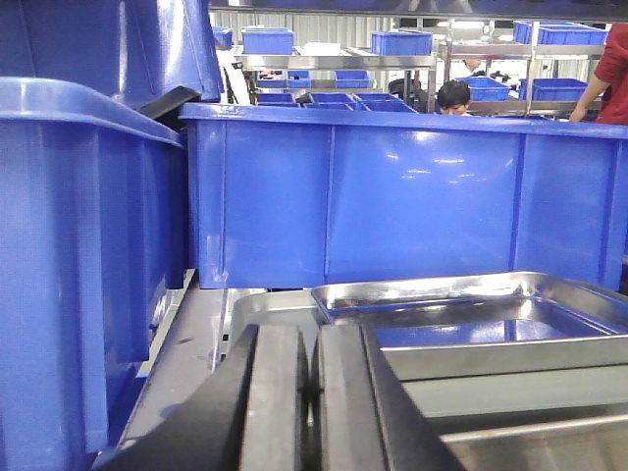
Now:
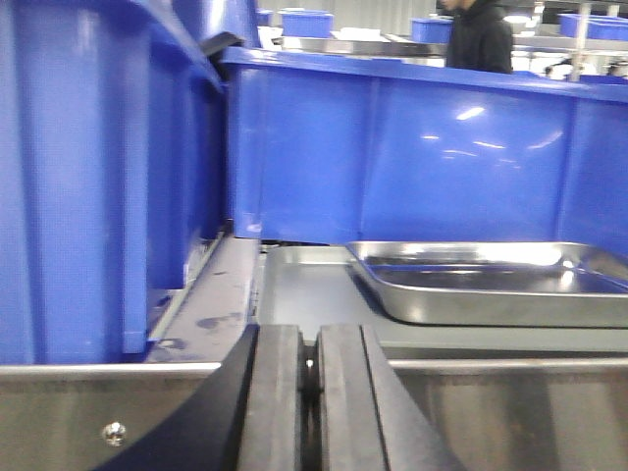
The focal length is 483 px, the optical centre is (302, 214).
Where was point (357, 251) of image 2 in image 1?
[323, 297]
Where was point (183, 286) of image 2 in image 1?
[146, 357]
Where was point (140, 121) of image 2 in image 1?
[93, 223]
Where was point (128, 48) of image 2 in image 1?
[76, 155]
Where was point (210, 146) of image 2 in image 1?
[172, 199]
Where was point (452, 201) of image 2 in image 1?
[414, 238]
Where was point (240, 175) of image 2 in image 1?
[204, 226]
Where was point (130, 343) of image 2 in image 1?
[92, 443]
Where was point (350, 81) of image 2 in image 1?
[308, 129]
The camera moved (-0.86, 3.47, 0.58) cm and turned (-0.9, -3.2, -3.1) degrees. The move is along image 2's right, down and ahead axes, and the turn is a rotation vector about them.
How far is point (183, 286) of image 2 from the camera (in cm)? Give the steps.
Match in image 1: (146, 357)
Lens distortion: small
Without the rotation = (146, 357) rotated by (0.9, 3.2, 3.1) degrees = (169, 339)
Shift in y = 339 − 286 = 53 px
Pixels from centre = 339 − 214 = 125 px
Depth = (focal length × move down − pixels from centre × move ahead) / shift = (483 × 3.47 − 125 × 0.58) / 53 = (1676.01 − 72.5) / 53 = 1603.51 / 53 = 30.3 cm
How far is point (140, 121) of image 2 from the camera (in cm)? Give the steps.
Match in image 1: (93, 223)
Lens distortion: small
Without the rotation = (93, 223) rotated by (0.9, 3.2, 3.1) degrees = (124, 205)
Shift in y = 205 − 121 = 84 px
Pixels from centre = 205 − 214 = -9 px
Depth = (focal length × move down − pixels from centre × move ahead) / shift = (483 × 3.47 − (-9) × 0.58) / 84 = (1676.01 − (-5.22)) / 84 = 1681.23 / 84 = 20.0 cm
